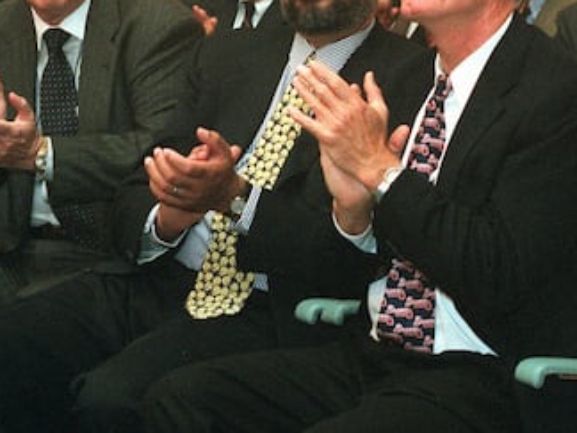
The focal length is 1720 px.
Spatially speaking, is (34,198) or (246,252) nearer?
(246,252)

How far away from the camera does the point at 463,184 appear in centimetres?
292

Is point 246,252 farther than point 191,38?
No

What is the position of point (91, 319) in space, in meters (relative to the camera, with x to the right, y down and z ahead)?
(-0.42, 0.22, 3.65)

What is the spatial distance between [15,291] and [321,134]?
137 centimetres

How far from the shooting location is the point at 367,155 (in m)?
2.84

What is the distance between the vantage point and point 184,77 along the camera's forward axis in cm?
381

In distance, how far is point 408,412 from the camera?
2.83 meters

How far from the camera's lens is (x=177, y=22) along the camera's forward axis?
157 inches

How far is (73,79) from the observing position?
13.1 ft

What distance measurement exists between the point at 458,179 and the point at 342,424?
46 centimetres

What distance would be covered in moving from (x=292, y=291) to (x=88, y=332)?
491 mm

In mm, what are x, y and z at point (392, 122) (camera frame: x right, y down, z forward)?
(199, -181, 3278)

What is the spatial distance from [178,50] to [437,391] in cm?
138

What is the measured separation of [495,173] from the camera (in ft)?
9.50

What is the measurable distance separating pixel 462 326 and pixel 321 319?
1.19 feet

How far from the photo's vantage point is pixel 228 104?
3.63 metres

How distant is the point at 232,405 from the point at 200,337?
16.1 inches

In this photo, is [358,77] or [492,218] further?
[358,77]

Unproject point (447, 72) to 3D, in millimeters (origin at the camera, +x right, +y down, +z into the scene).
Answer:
(290, -262, 3111)

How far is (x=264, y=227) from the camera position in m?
3.26
